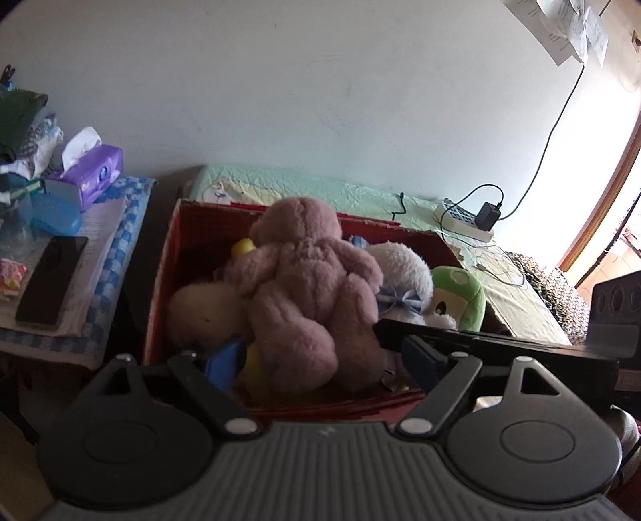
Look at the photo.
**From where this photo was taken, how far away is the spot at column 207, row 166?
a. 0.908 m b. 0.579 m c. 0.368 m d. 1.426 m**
b. 0.579 m

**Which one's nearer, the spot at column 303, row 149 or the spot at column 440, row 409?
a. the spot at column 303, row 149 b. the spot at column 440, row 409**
b. the spot at column 440, row 409

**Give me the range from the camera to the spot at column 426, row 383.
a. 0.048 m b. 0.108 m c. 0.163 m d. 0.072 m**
b. 0.108 m

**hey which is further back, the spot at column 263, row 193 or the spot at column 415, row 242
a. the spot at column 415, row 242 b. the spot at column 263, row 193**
b. the spot at column 263, row 193

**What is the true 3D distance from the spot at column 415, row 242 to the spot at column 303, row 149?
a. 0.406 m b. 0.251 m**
a. 0.406 m

